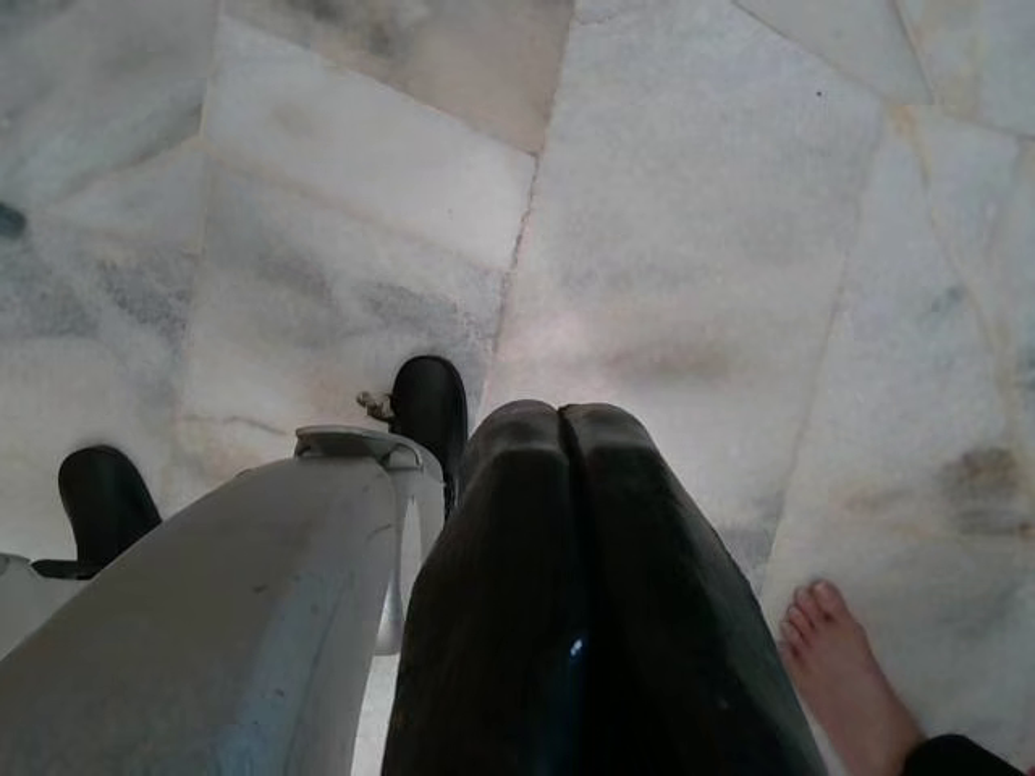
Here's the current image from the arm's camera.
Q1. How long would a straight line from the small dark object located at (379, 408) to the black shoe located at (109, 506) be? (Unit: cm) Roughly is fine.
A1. 26

